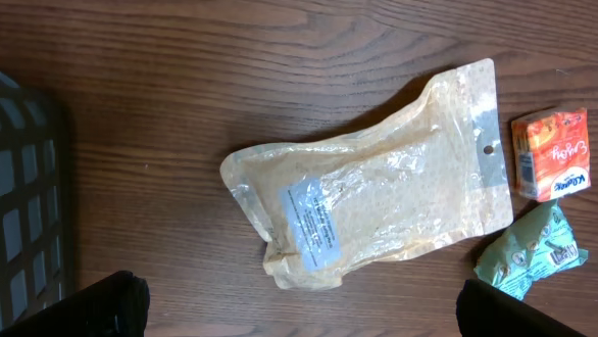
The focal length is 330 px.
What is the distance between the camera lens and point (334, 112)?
0.919 ft

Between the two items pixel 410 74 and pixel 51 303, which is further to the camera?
pixel 410 74

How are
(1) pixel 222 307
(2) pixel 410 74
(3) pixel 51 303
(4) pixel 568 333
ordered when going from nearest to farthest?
(4) pixel 568 333
(3) pixel 51 303
(2) pixel 410 74
(1) pixel 222 307

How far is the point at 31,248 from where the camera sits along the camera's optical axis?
199 millimetres

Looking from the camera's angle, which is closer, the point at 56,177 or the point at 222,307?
the point at 56,177

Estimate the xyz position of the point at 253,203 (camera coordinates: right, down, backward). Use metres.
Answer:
(-0.036, 0.028, -0.262)

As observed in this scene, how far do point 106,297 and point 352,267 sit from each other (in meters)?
0.237

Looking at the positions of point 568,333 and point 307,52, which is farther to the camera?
point 307,52

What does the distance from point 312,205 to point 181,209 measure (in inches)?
4.56

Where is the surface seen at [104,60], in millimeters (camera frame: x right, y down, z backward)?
(-148, -82, -252)

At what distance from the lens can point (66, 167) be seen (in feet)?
0.858

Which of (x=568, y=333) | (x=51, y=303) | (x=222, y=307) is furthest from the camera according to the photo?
(x=222, y=307)

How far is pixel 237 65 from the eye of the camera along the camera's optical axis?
10.37 inches

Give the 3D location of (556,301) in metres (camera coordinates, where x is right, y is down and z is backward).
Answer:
(0.280, 0.145, -0.353)

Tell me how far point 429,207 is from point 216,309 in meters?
0.215

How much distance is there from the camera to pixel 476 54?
0.284m

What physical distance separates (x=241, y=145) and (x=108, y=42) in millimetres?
125

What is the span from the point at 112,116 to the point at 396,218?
0.797 ft

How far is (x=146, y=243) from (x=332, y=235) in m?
0.161

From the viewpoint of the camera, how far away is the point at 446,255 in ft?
1.065

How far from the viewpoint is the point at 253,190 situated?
10.12 inches

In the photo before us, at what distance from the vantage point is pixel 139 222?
28.1cm

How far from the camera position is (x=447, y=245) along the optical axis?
30.2cm
